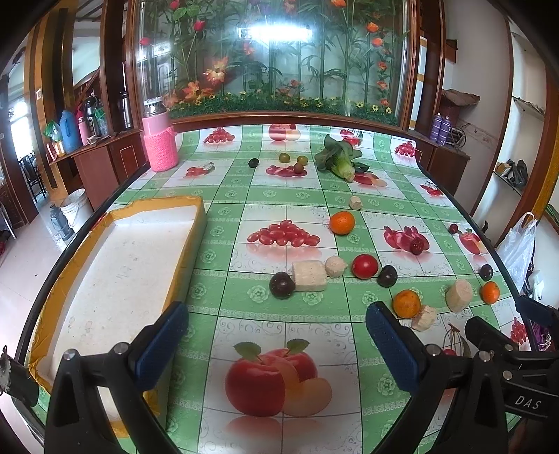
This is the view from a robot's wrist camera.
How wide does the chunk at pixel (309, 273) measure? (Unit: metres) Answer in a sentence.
The width of the chunk at pixel (309, 273) is 0.034 m.
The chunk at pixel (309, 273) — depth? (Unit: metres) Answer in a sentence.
The distance between the lens and the chunk at pixel (309, 273) is 0.213 m.
